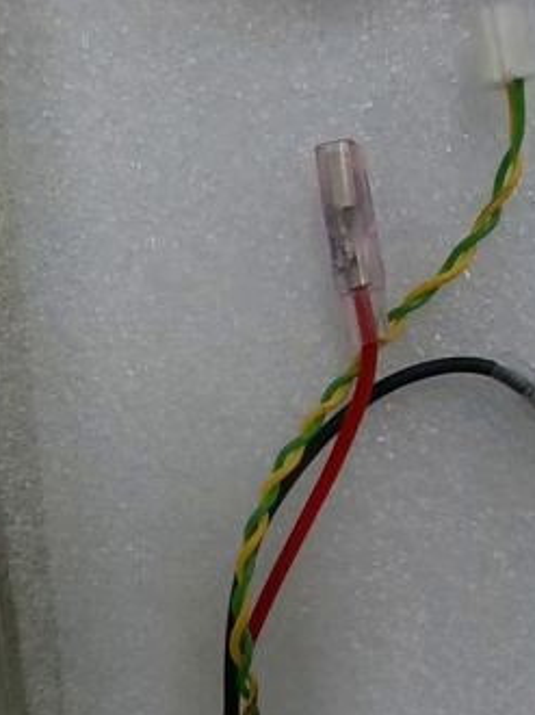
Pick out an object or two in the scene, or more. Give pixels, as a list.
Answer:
- cable (319,490)

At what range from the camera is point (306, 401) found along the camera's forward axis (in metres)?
0.108

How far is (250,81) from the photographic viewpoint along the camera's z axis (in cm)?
10.7

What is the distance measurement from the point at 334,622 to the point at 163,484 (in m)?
0.029

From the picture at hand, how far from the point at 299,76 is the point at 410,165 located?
0.017 meters

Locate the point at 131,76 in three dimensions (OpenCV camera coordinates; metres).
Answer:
(-0.017, -0.034, 0.110)

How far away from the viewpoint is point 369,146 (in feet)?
0.346

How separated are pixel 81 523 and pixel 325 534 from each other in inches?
1.28

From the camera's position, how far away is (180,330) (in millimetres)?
110

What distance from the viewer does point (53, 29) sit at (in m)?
0.111

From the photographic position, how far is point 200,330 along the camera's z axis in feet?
0.359

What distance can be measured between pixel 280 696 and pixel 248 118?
0.242 feet

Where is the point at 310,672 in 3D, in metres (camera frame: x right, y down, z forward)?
(0.006, 0.041, 0.109)

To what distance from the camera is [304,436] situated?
0.106 metres

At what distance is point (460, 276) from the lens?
0.341ft
